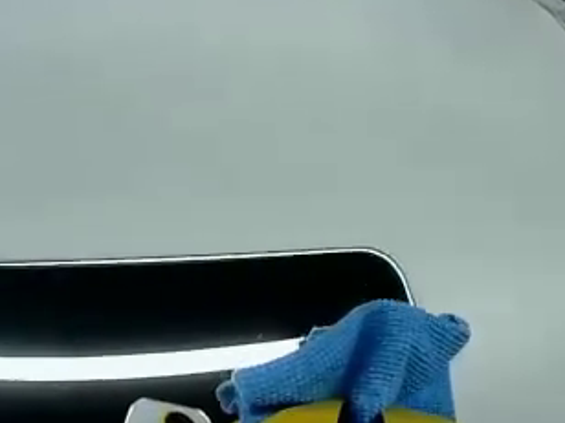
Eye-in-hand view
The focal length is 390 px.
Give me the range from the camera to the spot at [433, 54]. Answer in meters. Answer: 0.299 m.
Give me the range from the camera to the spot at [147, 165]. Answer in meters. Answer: 0.163 m.
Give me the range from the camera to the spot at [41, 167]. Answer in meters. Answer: 0.148 m.
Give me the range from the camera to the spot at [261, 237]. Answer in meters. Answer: 0.159 m.
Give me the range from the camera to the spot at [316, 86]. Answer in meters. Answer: 0.222 m.
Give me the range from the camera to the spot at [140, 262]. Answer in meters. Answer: 0.137 m.
